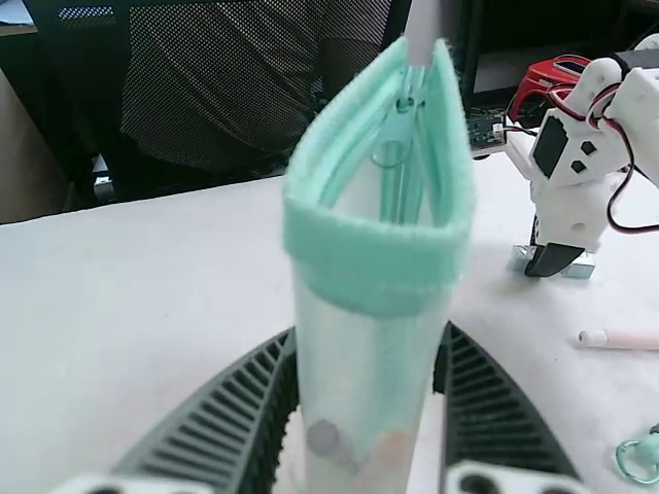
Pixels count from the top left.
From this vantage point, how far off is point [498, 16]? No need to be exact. Around 61 in.
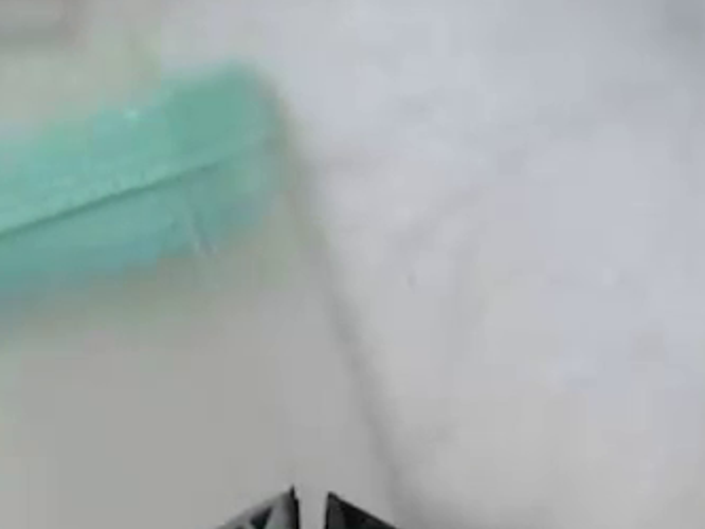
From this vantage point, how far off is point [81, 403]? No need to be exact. Around 5 in.
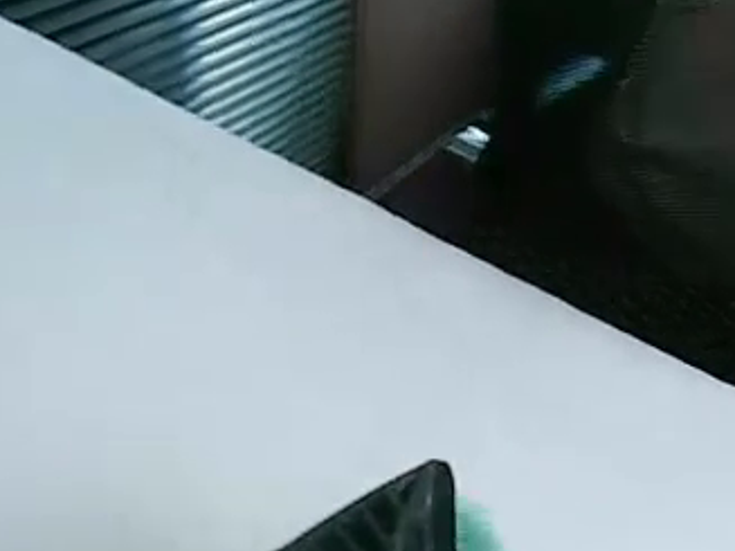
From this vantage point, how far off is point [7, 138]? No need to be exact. Around 23 in.
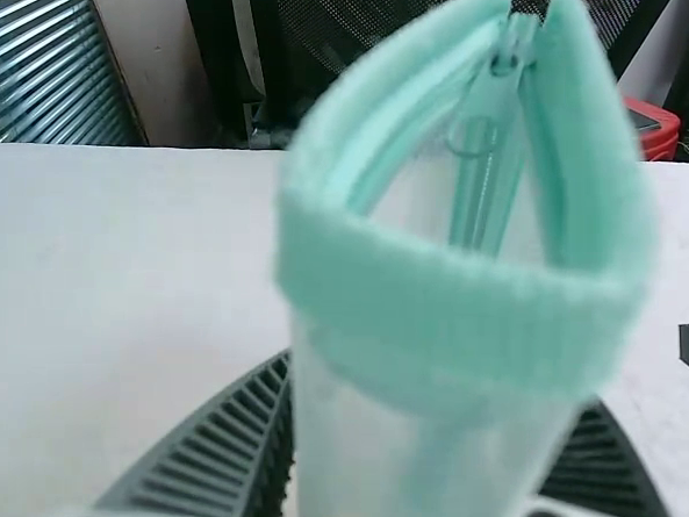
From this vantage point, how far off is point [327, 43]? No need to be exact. Around 23 in.
